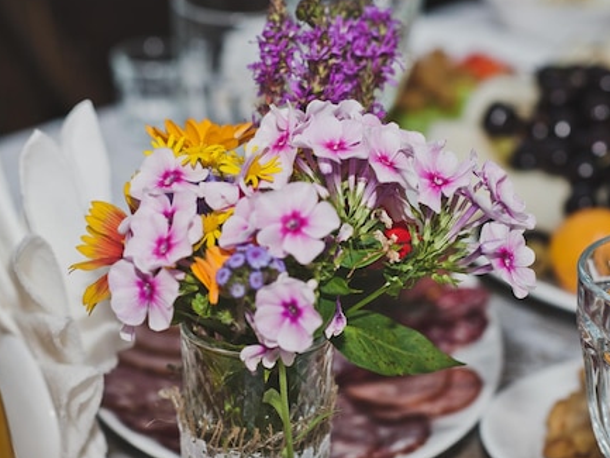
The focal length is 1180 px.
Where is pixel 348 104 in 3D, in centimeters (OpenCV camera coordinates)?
(2, -6, 56)

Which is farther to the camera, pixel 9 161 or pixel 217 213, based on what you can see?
pixel 9 161

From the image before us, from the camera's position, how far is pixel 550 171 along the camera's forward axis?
1.06m

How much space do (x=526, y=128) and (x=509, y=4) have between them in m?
0.41

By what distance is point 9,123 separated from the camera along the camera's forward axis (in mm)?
1891

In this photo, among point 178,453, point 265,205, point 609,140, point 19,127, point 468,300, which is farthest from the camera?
point 19,127

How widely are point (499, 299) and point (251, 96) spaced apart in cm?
30

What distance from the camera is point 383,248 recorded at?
1.78ft

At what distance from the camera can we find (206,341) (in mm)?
559

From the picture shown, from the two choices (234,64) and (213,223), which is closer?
(213,223)

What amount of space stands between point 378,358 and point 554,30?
38.7 inches

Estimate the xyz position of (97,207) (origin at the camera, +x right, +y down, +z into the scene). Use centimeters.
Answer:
(-10, -1, 55)

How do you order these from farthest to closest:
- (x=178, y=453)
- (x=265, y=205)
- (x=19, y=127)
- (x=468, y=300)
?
(x=19, y=127) → (x=468, y=300) → (x=178, y=453) → (x=265, y=205)

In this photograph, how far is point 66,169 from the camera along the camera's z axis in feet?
2.24

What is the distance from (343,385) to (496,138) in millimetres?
417

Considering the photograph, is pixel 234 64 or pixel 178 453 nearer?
pixel 178 453

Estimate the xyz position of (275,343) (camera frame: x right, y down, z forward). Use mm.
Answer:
(-13, 49, 503)

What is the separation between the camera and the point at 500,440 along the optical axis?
0.76 meters

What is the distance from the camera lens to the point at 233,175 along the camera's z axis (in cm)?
56

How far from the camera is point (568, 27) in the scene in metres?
1.46

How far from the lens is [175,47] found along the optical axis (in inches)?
52.1

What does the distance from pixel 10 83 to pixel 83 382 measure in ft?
4.30
